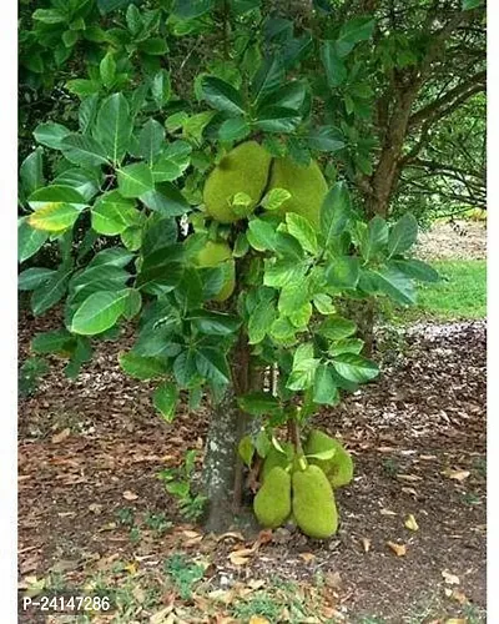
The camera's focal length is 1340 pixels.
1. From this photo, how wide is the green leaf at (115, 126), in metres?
about 0.10 m
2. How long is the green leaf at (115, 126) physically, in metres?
about 0.20 m
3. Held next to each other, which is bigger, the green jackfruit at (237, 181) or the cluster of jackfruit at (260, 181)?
the cluster of jackfruit
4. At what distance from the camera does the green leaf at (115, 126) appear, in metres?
about 3.79 m
